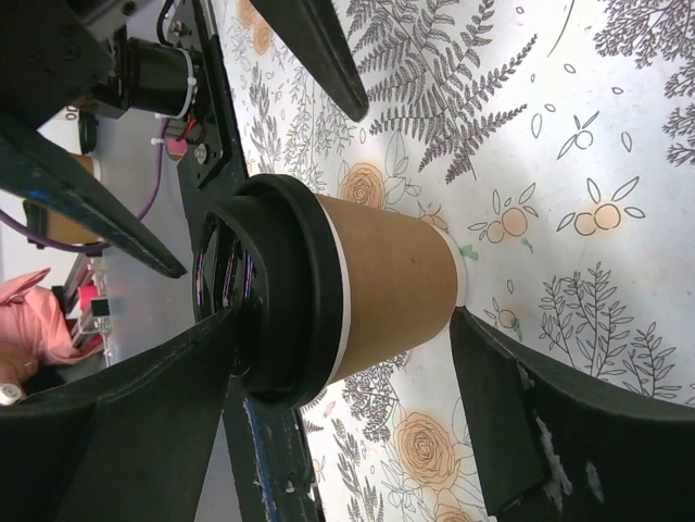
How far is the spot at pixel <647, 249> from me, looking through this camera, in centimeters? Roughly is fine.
Around 15 cm.
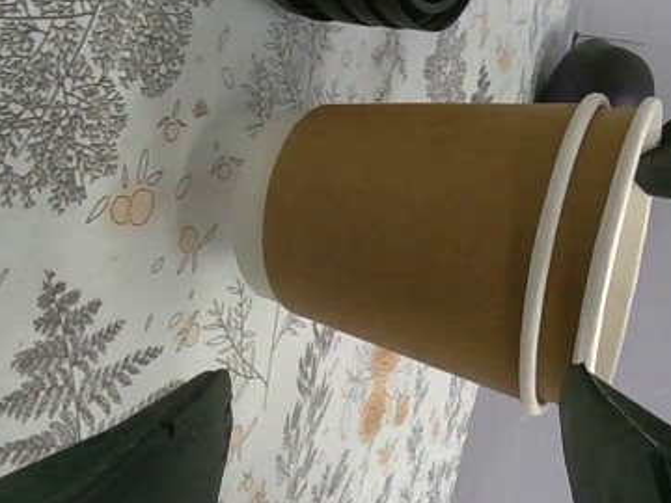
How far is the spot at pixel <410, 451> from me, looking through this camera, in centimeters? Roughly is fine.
Around 45 cm.
